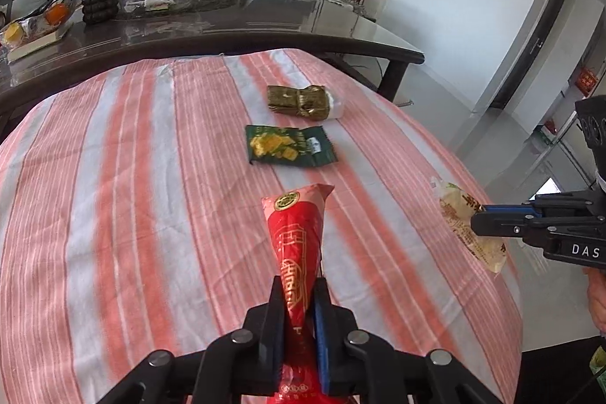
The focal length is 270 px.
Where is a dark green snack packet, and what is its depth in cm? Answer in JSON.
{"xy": [288, 146], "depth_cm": 25.2}
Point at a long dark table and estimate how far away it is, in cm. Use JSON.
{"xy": [216, 36], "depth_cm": 38.0}
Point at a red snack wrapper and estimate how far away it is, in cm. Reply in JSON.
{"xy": [297, 234], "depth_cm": 10.3}
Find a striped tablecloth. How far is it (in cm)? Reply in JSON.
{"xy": [106, 194], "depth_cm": 18.9}
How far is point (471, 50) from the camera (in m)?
1.638
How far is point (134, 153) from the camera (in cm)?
22.2
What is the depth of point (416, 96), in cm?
164.0
